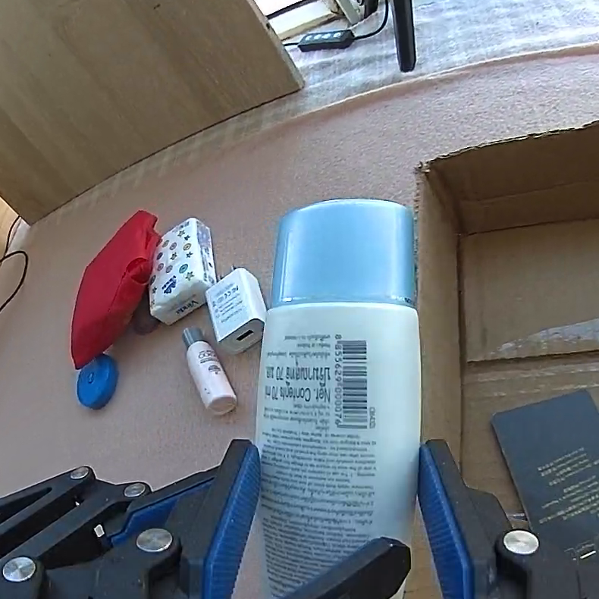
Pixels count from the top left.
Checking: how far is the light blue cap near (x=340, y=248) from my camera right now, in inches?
5 inches
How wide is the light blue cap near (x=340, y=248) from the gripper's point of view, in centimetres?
4 centimetres
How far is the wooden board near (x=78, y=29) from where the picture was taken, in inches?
14 inches
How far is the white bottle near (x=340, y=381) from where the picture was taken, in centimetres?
11 centimetres
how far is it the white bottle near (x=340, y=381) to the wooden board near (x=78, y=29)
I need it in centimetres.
50 centimetres
